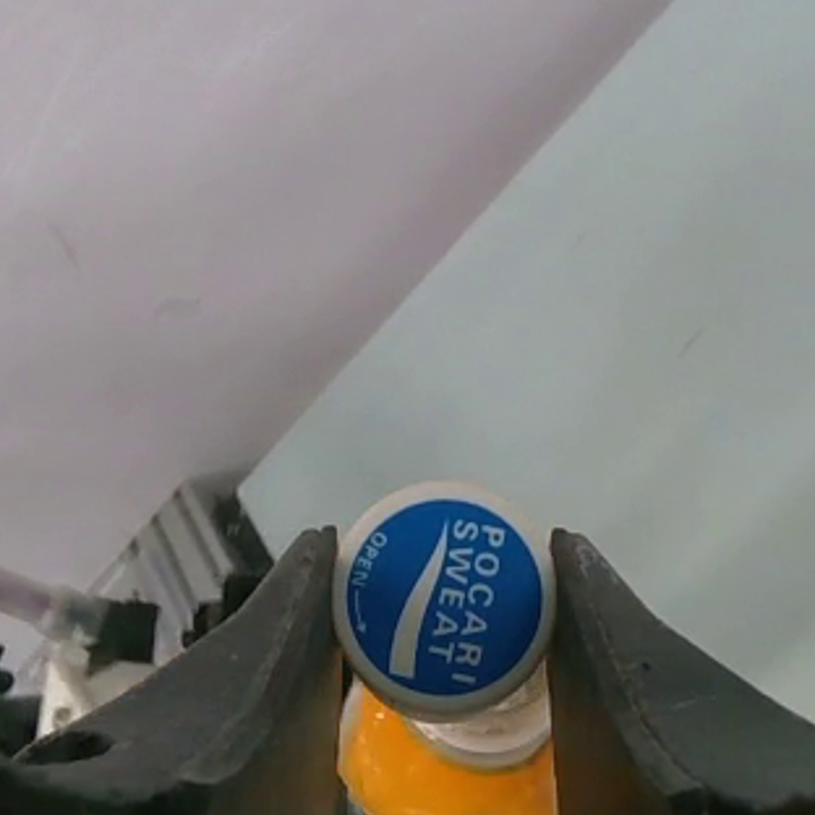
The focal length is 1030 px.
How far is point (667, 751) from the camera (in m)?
0.074
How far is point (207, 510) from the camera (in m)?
0.855
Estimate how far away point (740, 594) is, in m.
0.545
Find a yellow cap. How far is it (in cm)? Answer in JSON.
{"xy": [455, 811], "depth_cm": 20.1}
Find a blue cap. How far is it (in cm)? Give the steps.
Location: (442, 602)
Edge pixels: (442, 484), (442, 719)
Apparent size = 719 − 484 = 235 px
Real size ≈ 2.9 cm
Depth = focal length × real size ÷ apparent size = 1030 × 2.9 ÷ 235 = 12.7 cm
